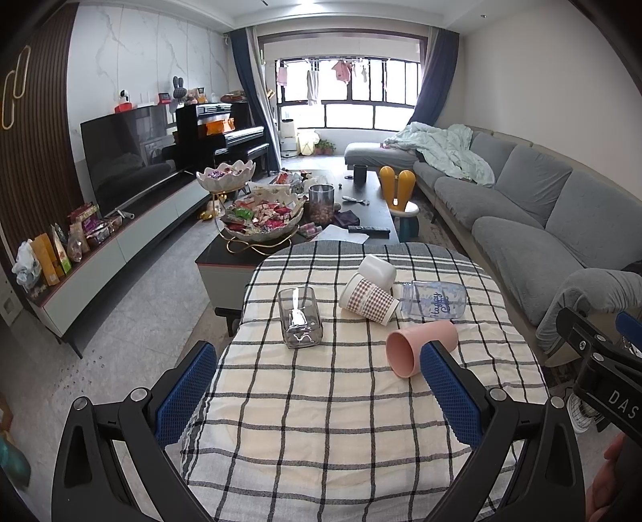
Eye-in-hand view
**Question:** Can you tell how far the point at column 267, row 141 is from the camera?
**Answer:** 293 centimeters

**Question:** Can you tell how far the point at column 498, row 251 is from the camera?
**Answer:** 86 centimeters

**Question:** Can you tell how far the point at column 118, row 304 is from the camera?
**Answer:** 115 centimeters

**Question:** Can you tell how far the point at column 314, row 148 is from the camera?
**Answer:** 425 centimeters

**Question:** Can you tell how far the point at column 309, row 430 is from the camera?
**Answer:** 28 centimeters

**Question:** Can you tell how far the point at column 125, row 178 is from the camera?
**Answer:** 136 centimeters

